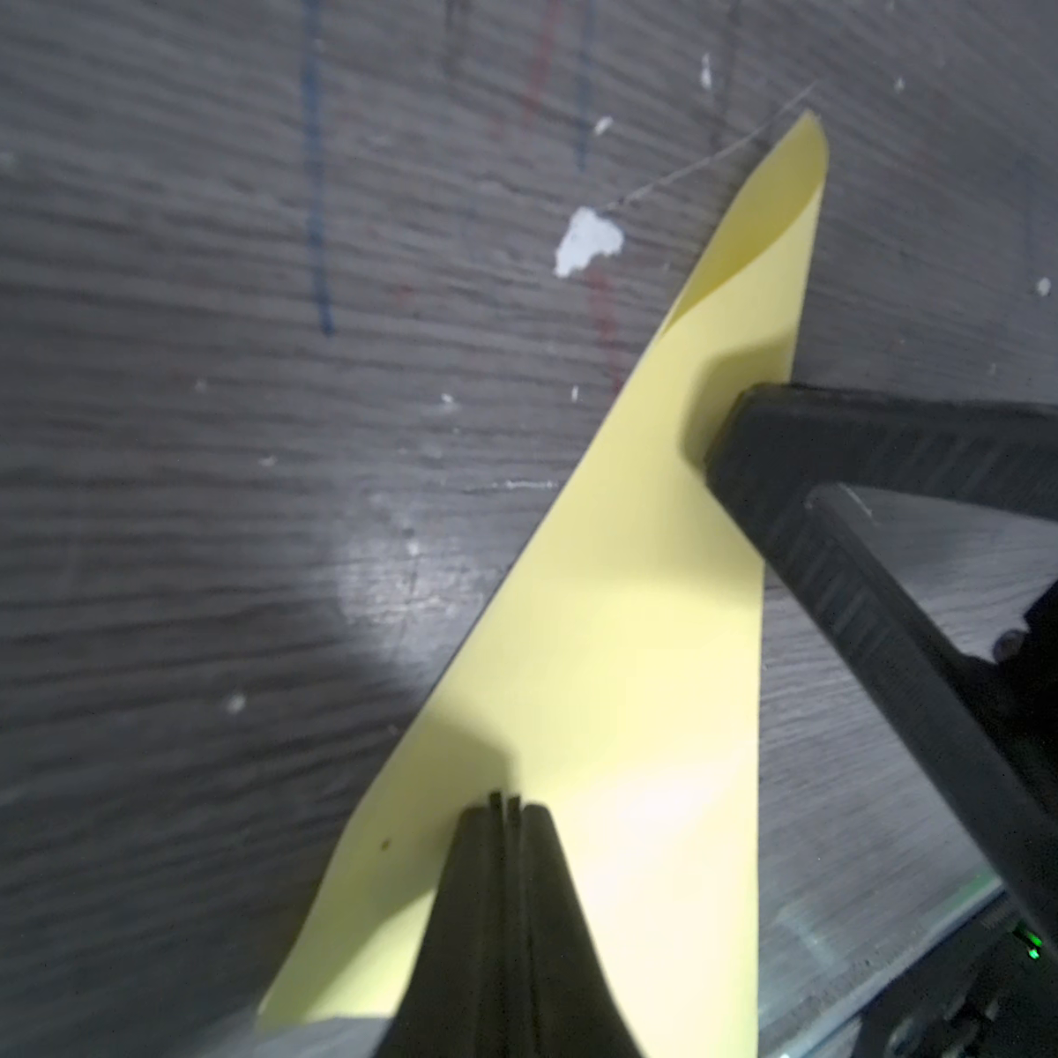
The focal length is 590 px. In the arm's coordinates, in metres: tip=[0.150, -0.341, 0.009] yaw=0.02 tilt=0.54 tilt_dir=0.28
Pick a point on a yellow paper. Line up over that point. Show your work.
Yellow paper: at (591, 707)
Where the gripper would land: (483, 850)
Error right in the picture ≈ 0.019 m
Error up in the picture ≈ 0.020 m
Picture right, in the arm's axes = (cos(yaw), sin(yaw)) = (cos(0.02), sin(0.02)) = (1.000, 0.020)
Picture up, in the arm's axes = (-sin(yaw), cos(yaw)) = (-0.020, 1.000)
Move = error right × picture right + error up × picture up = 0.019 × (1.000, 0.020) + 0.020 × (-0.020, 1.000) = (0.019, 0.020) m
Goal = tip + move = (0.150, -0.341) + (0.019, 0.020) = (0.169, -0.321) m
Distance to move = √(0.019² + 0.020²) = 0.028 m
Lined up before the move (within 0.02 m)? 0.028 ≥ 0.02, so no
